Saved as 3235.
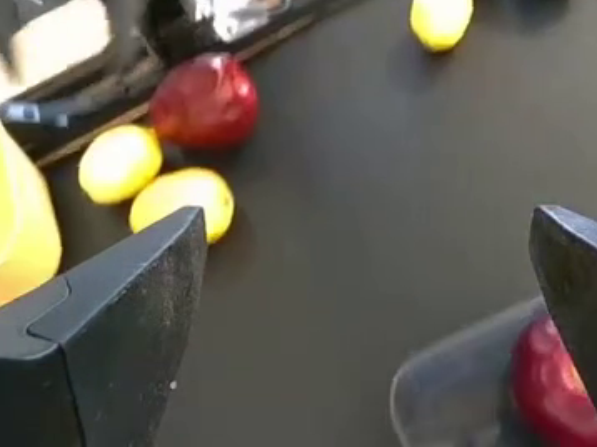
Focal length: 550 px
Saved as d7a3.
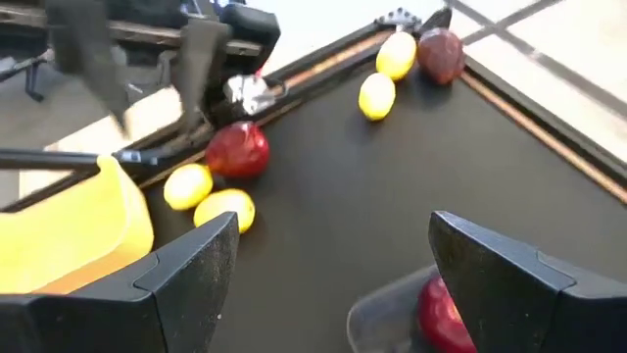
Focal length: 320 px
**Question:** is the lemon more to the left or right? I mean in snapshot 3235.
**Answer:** Left

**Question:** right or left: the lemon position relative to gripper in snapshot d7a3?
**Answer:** Left

